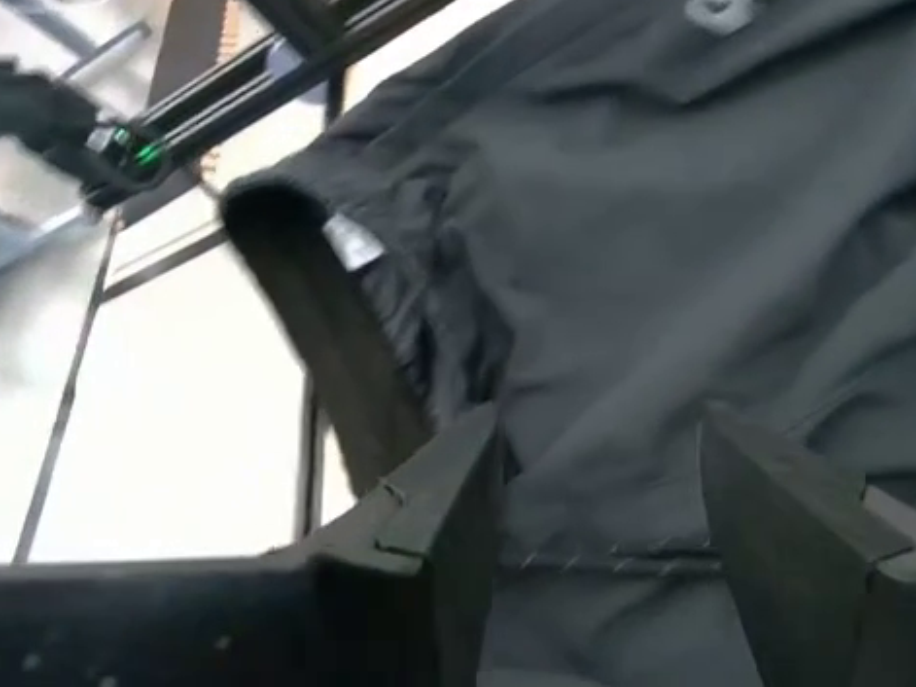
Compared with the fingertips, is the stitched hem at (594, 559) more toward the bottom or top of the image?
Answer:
Bottom.
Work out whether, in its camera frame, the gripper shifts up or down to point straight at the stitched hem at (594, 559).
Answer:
Down.
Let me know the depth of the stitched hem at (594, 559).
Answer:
Roughly 223 mm.
